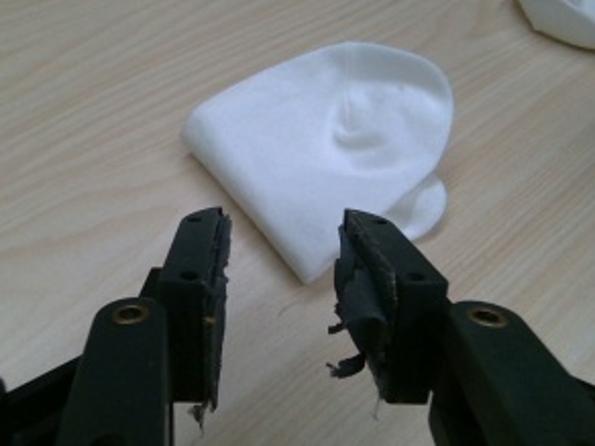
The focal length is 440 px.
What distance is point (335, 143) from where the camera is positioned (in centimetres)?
18.2

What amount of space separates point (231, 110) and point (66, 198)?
75 mm

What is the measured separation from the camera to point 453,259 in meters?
0.175

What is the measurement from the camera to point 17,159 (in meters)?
0.175

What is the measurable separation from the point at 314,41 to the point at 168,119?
0.329 feet

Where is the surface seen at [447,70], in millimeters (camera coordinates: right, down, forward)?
(79, -82, 247)

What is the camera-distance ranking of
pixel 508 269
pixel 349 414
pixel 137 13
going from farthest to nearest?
pixel 137 13 → pixel 508 269 → pixel 349 414

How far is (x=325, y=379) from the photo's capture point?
5.59 inches

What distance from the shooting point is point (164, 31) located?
24.0 centimetres

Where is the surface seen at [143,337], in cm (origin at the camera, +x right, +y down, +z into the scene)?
(-2.1, 1.6, 6.0)

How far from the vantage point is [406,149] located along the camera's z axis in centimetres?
17.9

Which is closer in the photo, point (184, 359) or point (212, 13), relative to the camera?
point (184, 359)

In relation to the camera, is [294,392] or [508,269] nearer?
[294,392]

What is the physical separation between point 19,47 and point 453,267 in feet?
0.775

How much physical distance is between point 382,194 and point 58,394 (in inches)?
5.29

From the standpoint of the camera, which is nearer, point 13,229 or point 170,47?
point 13,229

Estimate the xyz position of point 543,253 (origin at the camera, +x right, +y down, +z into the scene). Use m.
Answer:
(0.094, 0.012, 0.183)

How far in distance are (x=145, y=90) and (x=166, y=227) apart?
3.26 inches

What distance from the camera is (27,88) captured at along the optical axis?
20.1 cm

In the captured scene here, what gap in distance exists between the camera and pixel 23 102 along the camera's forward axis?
195mm

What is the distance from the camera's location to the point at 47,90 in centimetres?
20.2

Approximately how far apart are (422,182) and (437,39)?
5.04 inches

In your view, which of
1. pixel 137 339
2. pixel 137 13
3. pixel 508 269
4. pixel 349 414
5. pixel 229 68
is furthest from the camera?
pixel 137 13
